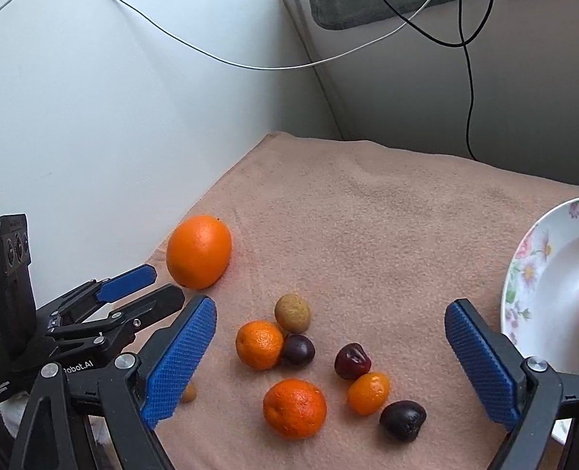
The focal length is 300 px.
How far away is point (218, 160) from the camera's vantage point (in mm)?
403

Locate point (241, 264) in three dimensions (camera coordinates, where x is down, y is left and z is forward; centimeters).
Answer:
(2.9, 4.8, 29.9)

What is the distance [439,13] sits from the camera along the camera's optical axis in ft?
0.816

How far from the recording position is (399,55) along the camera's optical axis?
1.100 ft

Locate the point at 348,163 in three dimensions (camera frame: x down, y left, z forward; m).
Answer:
(-0.078, -0.064, 0.320)

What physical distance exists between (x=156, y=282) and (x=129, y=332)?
19.2cm

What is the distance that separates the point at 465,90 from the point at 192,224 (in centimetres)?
36.3

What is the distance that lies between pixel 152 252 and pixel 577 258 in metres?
0.444

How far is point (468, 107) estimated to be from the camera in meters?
0.319

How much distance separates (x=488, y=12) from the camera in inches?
7.63

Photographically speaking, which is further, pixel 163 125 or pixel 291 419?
pixel 163 125

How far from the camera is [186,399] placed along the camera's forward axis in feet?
0.702

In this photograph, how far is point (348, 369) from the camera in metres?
0.174

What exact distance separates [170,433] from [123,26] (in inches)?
16.33

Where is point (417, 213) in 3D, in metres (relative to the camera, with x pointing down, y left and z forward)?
(-0.018, -0.108, 0.236)

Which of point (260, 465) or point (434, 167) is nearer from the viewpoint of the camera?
point (260, 465)

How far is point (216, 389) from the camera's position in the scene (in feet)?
0.715

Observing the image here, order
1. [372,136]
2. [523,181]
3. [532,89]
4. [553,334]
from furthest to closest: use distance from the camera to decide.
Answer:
[372,136]
[532,89]
[523,181]
[553,334]

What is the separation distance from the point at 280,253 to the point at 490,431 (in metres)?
0.229

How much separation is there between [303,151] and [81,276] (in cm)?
32.6

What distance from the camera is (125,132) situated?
0.298 metres

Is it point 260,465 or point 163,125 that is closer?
point 260,465

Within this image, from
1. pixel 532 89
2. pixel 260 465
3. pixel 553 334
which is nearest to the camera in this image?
pixel 553 334
